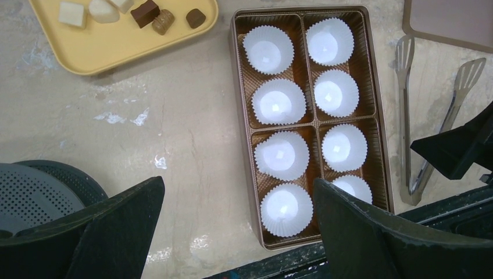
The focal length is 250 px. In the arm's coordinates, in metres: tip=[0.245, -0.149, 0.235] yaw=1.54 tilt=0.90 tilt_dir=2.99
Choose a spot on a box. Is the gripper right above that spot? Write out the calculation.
Box: at (310, 124)
Where the gripper would land: (221, 165)
Error right in the image ≈ 0.120 m
Error up in the image ≈ 0.058 m
Image right, in the arm's axes = (cos(yaw), sin(yaw)) = (cos(1.54), sin(1.54)) = (0.031, 1.000)
Image up, in the arm's axes = (-sin(yaw), cos(yaw)) = (-1.000, 0.031)
Move = error right * image right + error up * image up = 0.120 * (0.031, 1.000) + 0.058 * (-1.000, 0.031) = (-0.054, 0.122) m
Target = tip + move = (0.245, -0.149) + (-0.054, 0.122) = (0.191, -0.027) m
Distance to move = sqrt((-0.054)^2 + 0.122^2) = 0.133 m
Lined up (within 0.02 m)? 0.133 >= 0.02, so no
